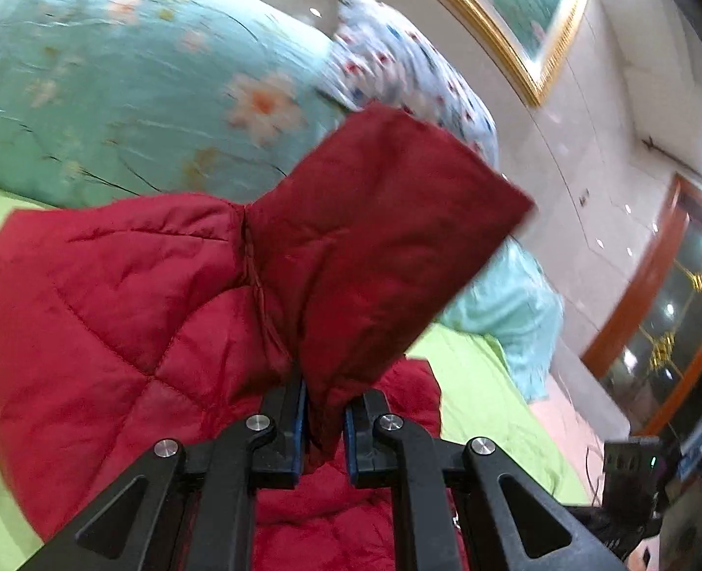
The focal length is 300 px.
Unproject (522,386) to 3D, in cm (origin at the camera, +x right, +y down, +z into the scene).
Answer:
(59.3, 34.0, 87.2)

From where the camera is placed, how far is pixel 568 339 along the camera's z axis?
1.53 meters

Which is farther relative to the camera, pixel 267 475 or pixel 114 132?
pixel 114 132

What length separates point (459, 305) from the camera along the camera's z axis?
79.6 centimetres

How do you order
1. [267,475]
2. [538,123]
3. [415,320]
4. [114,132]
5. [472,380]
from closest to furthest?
1. [267,475]
2. [415,320]
3. [114,132]
4. [472,380]
5. [538,123]

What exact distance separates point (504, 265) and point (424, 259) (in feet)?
3.01

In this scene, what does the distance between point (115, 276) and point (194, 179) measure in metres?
0.26

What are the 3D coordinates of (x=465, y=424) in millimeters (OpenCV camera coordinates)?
(208, 245, 471)

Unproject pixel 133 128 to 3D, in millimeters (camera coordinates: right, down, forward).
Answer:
(-250, -187, 250)

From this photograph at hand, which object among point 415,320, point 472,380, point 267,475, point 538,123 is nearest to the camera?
point 267,475

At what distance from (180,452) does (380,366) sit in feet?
0.20

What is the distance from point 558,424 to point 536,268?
609 mm

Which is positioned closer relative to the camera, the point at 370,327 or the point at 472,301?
the point at 370,327

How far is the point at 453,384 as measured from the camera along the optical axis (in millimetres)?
565

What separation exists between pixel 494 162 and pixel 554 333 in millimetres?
790

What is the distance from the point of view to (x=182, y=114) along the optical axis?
272 mm

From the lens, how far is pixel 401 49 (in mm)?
378

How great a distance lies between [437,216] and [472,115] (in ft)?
1.93

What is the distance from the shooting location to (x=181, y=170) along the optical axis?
311 millimetres

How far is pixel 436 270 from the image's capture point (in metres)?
0.07

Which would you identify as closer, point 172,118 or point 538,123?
point 172,118

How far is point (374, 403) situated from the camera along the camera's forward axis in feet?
0.29

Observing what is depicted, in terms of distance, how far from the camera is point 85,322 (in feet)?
0.35
